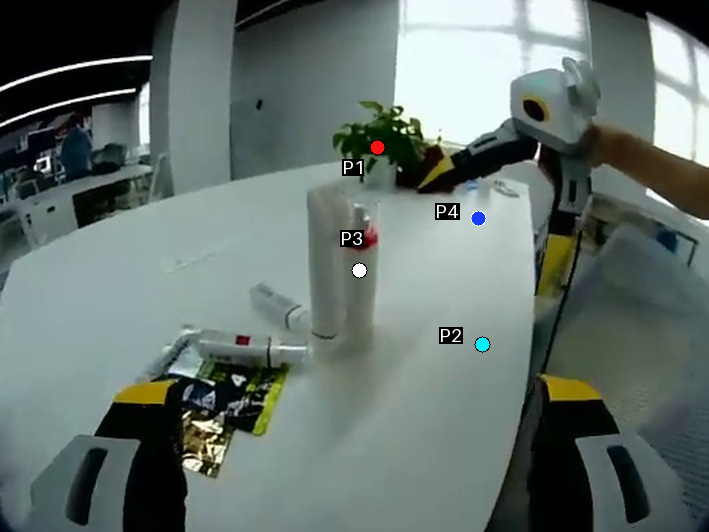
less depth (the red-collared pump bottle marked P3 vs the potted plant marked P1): red-collared pump bottle
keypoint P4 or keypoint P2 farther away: keypoint P4
